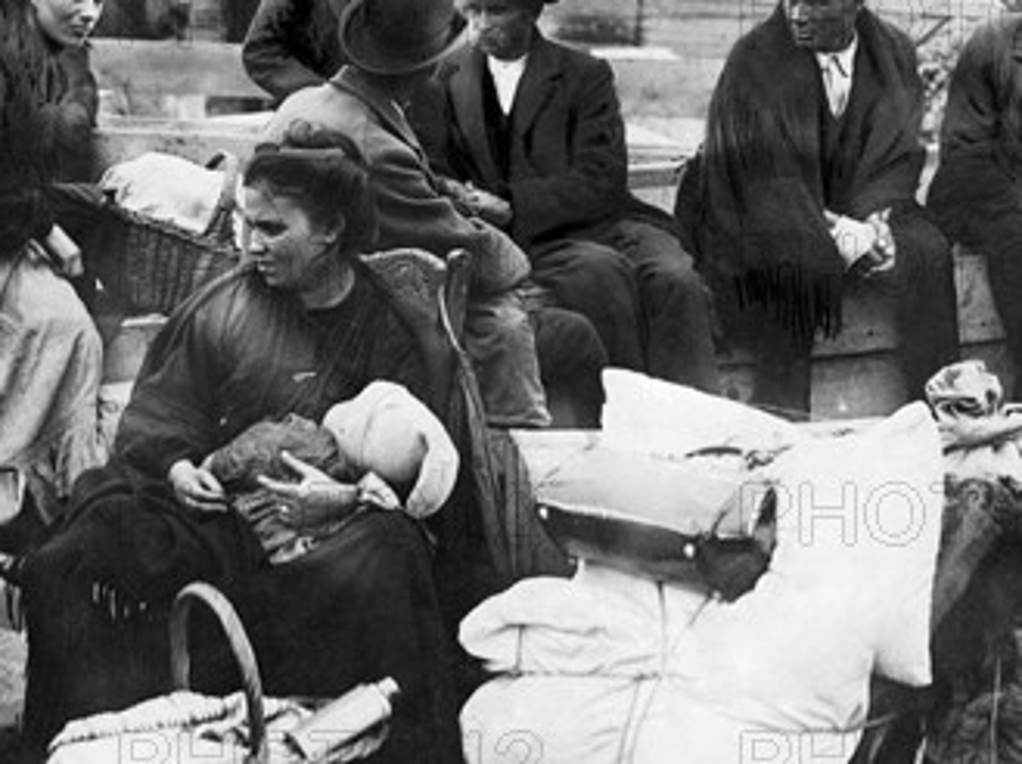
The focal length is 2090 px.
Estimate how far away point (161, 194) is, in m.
5.129
